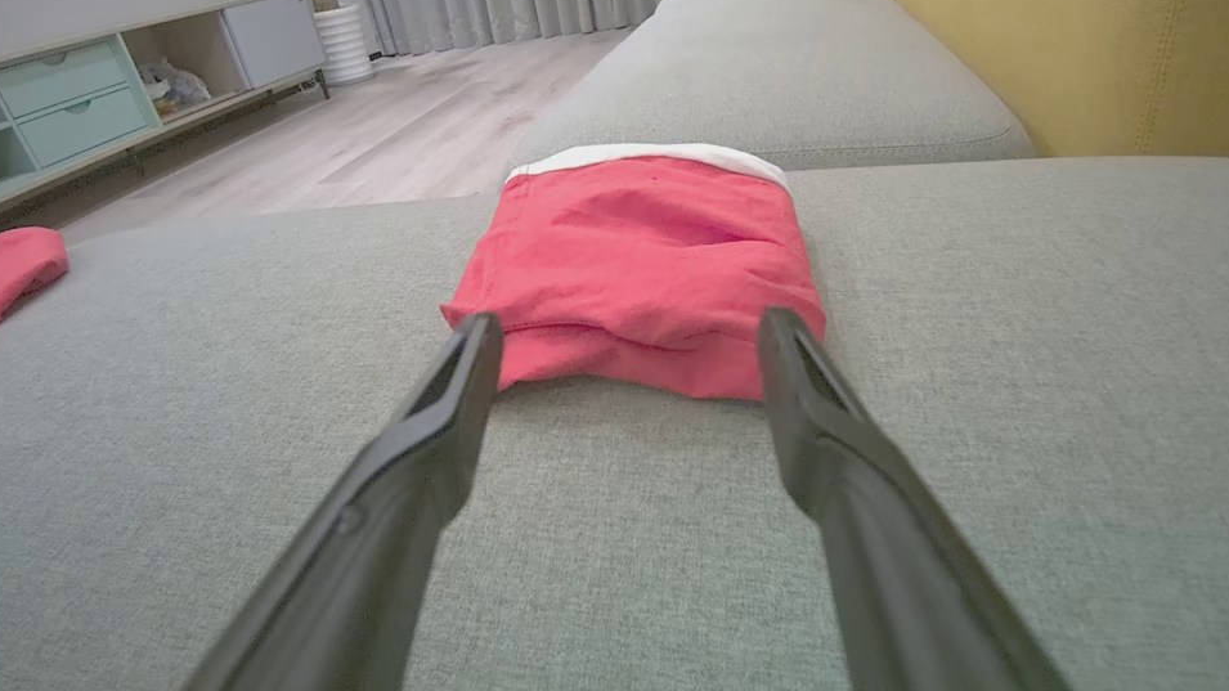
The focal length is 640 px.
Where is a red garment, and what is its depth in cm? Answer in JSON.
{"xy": [640, 255], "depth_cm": 26.2}
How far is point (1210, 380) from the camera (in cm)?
22.2
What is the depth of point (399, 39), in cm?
387.3
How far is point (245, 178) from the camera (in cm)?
203.0
